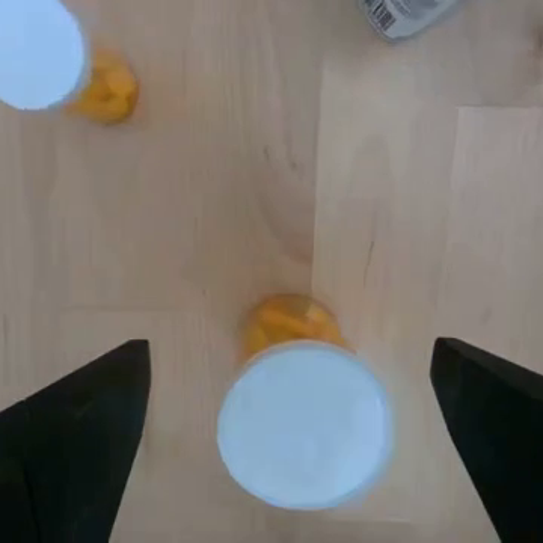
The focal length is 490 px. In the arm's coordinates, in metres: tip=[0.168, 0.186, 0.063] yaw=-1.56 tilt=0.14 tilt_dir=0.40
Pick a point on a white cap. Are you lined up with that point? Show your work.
White cap: pixel (306, 412)
Going straight down, the gripper lands at: (288, 350)
Gap right in the image ≈ 0.005 m
Gap up in the image ≈ -0.015 m
Image right, in the arm's axes = (cos(yaw), sin(yaw)) = (cos(-1.56), sin(-1.56)) = (0.011, -1.000)
Image up, in the arm's axes = (-sin(yaw), cos(yaw)) = (1.000, 0.011)
Move = gap right × image right + gap up × image up = 0.005 × (0.011, -1.000) + (-0.015) × (1.000, 0.011) = (-0.015, -0.005) m
New position = tip + move = (0.168, 0.186) + (-0.015, -0.005) = (0.153, 0.181) m
Length of the move = √((-0.015)² + (-0.005)²) = 0.016 m
Lined up (within 0.02 m)? 0.016 < 0.02, so yes
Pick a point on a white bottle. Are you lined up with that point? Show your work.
White bottle: pixel (397, 27)
Going straight down, the gripper lands at: (288, 350)
Gap right in the image ≈ 0.035 m
Gap up in the image ≈ 0.083 m
Image right, in the arm's axes = (cos(yaw), sin(yaw)) = (cos(-1.56), sin(-1.56)) = (0.011, -1.000)
Image up, in the arm's axes = (-sin(yaw), cos(yaw)) = (1.000, 0.011)
Move = gap right × image right + gap up × image up = 0.035 × (0.011, -1.000) + 0.083 × (1.000, 0.011) = (0.083, -0.034) m
New position = tip + move = (0.168, 0.186) + (0.083, -0.034) = (0.251, 0.152) m
Length of the move = √(0.083² + (-0.034)²) = 0.090 m
Lined up (within 0.02 m)? 0.090 ≥ 0.02, so no
